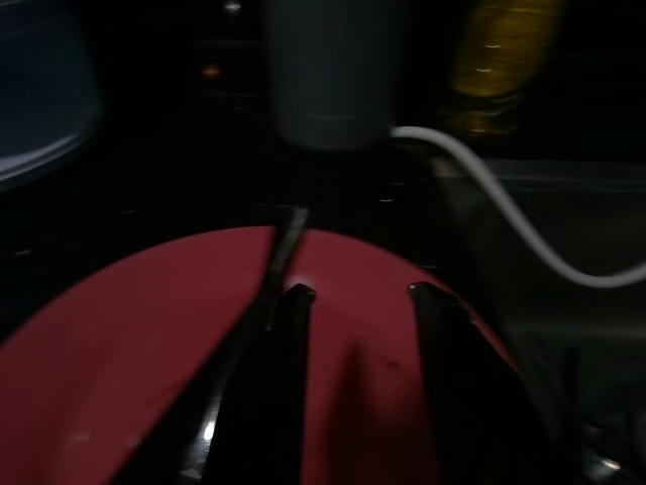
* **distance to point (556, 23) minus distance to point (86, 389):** 0.155 meters
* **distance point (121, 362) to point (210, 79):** 0.304 meters
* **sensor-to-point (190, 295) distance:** 0.203 meters
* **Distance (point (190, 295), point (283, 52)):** 0.183 meters
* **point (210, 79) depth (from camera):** 0.396 meters
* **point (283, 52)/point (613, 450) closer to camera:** point (283, 52)
